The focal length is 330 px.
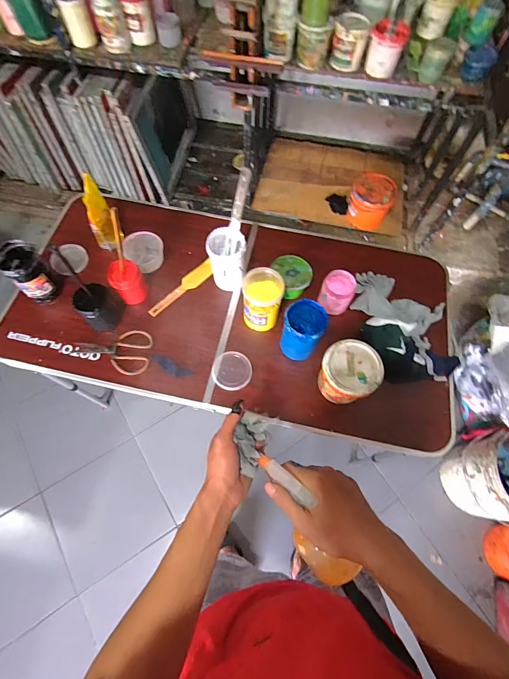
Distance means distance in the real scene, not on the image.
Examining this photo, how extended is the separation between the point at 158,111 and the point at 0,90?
2.110 feet

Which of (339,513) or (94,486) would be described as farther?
(94,486)

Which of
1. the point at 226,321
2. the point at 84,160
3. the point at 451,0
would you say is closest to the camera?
the point at 226,321

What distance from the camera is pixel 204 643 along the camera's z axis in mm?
416

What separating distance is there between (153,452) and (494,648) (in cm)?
128.1

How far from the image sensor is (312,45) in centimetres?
119.1

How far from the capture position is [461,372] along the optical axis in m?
1.360

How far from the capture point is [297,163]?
2020 mm

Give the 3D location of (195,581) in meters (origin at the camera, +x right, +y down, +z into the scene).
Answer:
(-0.068, 0.278, 0.382)

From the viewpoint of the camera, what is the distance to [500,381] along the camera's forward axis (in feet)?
3.520

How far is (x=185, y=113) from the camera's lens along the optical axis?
1926mm

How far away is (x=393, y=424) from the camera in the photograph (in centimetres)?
78.5

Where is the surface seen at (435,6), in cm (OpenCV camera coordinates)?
(69.1, -126.9, 126.5)

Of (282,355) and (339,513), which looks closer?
(339,513)

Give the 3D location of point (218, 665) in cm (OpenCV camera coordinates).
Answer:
(-3.7, 33.7, 34.4)

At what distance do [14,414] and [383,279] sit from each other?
5.010ft

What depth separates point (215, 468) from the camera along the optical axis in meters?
0.448

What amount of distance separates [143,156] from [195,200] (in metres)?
0.377

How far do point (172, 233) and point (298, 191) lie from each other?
107.2 cm

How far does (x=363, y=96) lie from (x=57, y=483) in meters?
1.904

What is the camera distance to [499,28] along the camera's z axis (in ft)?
3.949

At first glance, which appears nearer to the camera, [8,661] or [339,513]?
[339,513]

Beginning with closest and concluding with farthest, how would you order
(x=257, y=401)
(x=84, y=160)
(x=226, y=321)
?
1. (x=257, y=401)
2. (x=226, y=321)
3. (x=84, y=160)
